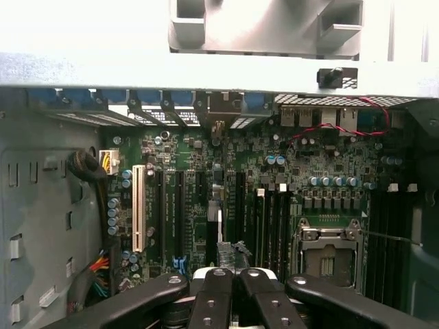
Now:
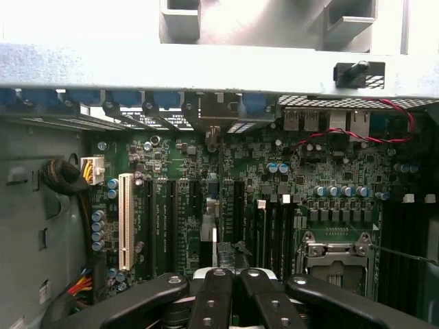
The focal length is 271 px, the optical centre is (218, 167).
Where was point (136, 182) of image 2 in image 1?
[148, 173]
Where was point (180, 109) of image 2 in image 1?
[192, 106]
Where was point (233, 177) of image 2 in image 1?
[235, 169]
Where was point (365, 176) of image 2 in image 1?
[355, 168]
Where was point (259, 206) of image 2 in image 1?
[259, 194]
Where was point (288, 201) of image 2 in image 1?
[284, 190]
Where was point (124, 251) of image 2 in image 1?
[137, 235]
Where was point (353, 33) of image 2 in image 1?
[343, 38]
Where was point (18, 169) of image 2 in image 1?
[51, 158]
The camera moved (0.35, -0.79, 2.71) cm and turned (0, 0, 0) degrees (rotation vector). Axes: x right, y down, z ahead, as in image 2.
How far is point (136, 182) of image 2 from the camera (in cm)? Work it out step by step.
Match in image 1: (148, 173)
Lens distortion: small
Without the rotation = (148, 173) rotated by (0, 0, 0) degrees = (148, 173)
Disparity in x = 148 - 136 = 12 px
Pixels from centre = 148 - 218 = -70 px
Depth = (focal length * move right - pixels from centre * move ahead) / disparity = (271 * 0.35 - (-70) * 2.71) / 12 = (94.85 - (-189.7)) / 12 = 284.55 / 12 = 23.7 cm
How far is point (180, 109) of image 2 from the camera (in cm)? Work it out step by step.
Match in image 1: (192, 106)
Lens distortion: small
Without the rotation = (192, 106) rotated by (0, 0, 0) degrees = (192, 106)
Disparity in x = 192 - 180 = 12 px
Pixels from centre = 192 - 218 = -26 px
Depth = (focal length * move right - pixels from centre * move ahead) / disparity = (271 * 0.35 - (-26) * 2.71) / 12 = (94.85 - (-70.46)) / 12 = 165.31 / 12 = 13.8 cm
